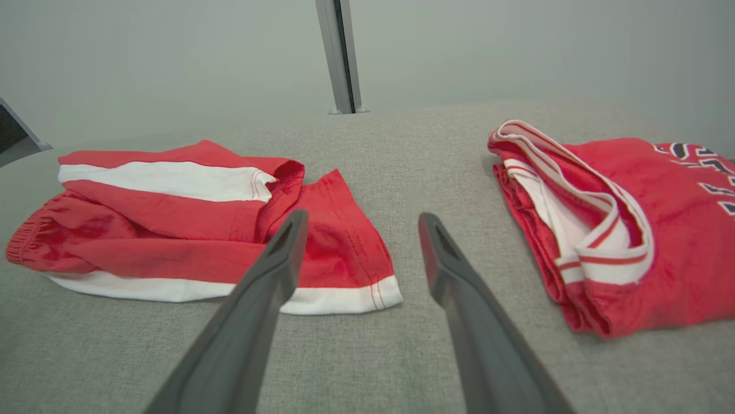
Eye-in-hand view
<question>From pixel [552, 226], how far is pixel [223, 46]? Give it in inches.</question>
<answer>roughly 28.2 inches</answer>
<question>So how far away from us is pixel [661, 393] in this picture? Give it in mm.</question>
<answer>I'd estimate 130 millimeters.</answer>
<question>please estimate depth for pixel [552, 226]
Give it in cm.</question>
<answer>Roughly 18.8 centimeters from the viewpoint.</answer>
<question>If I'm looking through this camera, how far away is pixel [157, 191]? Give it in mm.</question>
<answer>222 millimeters from the camera.</answer>
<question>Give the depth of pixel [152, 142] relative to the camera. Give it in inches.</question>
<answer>16.2 inches from the camera.</answer>
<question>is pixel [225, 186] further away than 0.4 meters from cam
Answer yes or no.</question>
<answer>No.</answer>
